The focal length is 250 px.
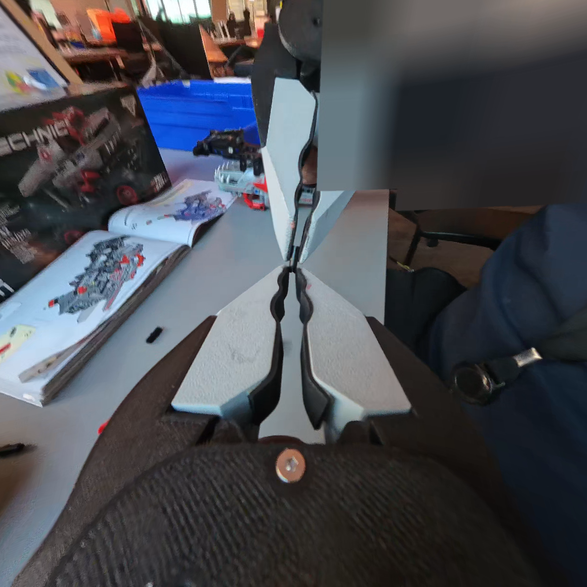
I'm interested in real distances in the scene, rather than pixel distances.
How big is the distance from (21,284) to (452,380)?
16.93 inches

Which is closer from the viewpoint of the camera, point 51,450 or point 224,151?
point 51,450

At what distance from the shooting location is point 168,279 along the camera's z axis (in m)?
0.269

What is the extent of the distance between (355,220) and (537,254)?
0.654 ft

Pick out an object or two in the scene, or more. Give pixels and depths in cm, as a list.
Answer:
- box (73,152): 27.9 cm
- half-built model (235,178): 34.2 cm

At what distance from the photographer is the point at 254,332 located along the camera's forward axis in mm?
88

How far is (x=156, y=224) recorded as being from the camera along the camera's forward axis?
32.0cm

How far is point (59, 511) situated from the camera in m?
0.138

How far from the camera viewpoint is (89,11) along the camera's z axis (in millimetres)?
3557

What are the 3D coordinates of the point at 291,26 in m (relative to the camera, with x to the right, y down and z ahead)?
(-0.001, -0.148, 0.137)

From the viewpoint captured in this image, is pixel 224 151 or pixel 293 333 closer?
pixel 293 333

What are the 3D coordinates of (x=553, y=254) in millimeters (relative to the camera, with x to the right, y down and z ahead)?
(190, -29, 180)

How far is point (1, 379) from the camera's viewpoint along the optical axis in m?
0.185

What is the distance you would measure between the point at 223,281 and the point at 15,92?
41.6cm

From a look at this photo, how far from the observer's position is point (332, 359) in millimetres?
78

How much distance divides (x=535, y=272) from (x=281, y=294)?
20.7 cm

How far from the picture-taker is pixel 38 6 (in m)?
3.828

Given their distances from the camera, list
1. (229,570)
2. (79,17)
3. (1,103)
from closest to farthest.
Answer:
(229,570) → (1,103) → (79,17)
